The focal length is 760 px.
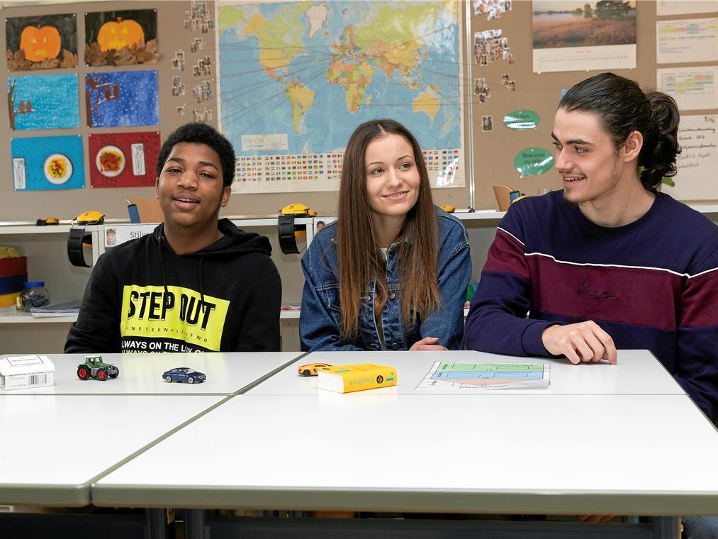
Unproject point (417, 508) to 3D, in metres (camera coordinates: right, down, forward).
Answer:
(0.06, 0.24, 0.75)

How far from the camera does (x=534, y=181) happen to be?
123 inches

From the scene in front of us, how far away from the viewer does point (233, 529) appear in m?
1.14

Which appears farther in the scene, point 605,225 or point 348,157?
point 348,157

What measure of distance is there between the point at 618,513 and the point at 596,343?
27.2 inches

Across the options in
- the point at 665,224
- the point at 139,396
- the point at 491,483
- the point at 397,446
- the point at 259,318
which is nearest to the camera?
the point at 491,483

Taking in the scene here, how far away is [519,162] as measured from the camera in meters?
3.12

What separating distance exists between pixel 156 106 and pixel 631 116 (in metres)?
2.25

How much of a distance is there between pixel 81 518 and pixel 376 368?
1.75 ft

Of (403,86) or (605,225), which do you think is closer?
(605,225)

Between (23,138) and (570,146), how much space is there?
2.66m

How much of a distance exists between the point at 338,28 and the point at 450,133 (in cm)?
65

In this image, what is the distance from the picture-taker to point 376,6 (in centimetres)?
319

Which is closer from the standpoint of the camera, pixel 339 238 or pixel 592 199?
pixel 592 199

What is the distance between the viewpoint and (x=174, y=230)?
2208mm

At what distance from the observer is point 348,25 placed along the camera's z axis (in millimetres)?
3203

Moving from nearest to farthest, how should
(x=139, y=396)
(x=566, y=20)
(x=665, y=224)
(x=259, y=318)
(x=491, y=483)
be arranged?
(x=491, y=483), (x=139, y=396), (x=665, y=224), (x=259, y=318), (x=566, y=20)

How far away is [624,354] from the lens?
4.89ft

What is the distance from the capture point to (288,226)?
2.94m

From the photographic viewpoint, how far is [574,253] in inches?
68.4

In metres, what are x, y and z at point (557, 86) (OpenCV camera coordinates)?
(0.81, -0.74, 3.08)

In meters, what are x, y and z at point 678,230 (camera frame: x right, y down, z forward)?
(0.70, -0.08, 1.64)

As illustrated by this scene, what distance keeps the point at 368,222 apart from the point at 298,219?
0.91m
